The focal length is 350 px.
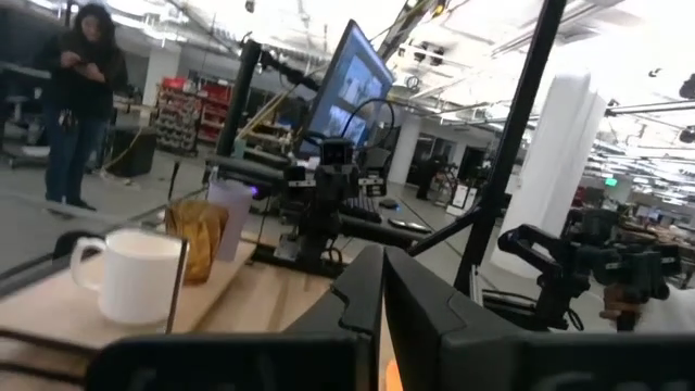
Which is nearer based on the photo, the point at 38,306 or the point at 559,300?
the point at 38,306

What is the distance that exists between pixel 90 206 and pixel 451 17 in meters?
3.95

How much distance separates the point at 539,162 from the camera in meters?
3.98

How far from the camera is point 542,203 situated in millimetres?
3940

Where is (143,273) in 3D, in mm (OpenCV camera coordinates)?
(-229, 82, 388)

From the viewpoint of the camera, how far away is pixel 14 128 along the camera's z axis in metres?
3.40

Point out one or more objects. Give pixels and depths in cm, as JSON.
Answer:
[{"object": "person", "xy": [76, 99], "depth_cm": 243.4}]

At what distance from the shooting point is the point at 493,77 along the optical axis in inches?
185.30

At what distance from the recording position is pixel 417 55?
476.3 cm

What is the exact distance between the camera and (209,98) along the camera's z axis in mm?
4688

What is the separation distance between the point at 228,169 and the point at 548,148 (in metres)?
3.85

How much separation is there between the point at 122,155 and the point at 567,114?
4724 millimetres

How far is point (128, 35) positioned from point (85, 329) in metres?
5.42

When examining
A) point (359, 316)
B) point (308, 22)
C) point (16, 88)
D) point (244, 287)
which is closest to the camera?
point (359, 316)

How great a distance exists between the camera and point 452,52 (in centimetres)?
466.5

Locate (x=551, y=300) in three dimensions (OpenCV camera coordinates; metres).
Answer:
(0.488, 0.247, 0.849)

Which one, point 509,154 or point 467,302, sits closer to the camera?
point 467,302

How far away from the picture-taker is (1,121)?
11.171ft
